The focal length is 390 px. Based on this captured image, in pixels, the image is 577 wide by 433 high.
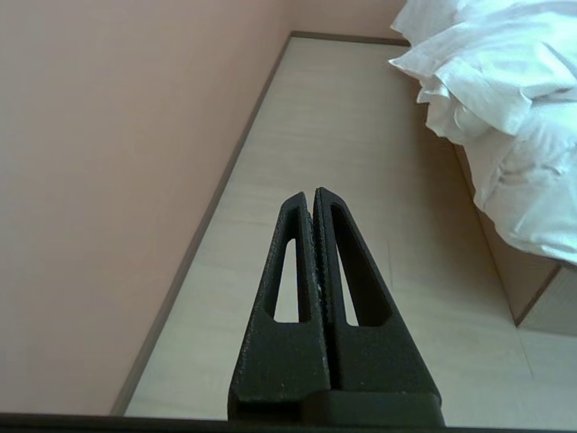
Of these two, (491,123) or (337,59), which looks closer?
(491,123)

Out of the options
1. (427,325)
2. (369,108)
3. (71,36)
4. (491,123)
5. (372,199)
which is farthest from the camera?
(369,108)

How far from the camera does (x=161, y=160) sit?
835 mm

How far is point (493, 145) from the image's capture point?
0.796m

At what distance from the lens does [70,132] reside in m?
0.521

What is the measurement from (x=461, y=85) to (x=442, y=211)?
694mm

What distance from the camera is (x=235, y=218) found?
124.5 cm

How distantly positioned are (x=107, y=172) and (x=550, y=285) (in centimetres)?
93.3

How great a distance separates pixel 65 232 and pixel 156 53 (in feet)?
1.319

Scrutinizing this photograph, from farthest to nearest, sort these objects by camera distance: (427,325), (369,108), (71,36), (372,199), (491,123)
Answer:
(369,108) → (372,199) → (427,325) → (491,123) → (71,36)

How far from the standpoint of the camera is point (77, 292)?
58.3 cm

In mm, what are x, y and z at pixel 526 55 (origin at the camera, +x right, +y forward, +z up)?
(392, 659, 267)

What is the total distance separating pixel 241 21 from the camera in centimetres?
133.9

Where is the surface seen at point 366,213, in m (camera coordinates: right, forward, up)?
(0.256, 1.298, 0.008)

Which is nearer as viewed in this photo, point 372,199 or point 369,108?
point 372,199

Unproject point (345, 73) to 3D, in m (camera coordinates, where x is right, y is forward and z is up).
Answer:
(0.318, 2.214, 0.799)

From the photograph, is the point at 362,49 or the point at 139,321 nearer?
the point at 139,321

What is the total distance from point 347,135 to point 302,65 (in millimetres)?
802

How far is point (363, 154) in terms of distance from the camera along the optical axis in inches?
61.73

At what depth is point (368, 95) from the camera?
1.999m

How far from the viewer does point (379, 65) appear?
2329 mm

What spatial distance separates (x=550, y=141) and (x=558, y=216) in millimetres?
145

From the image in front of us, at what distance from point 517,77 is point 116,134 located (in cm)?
67.0
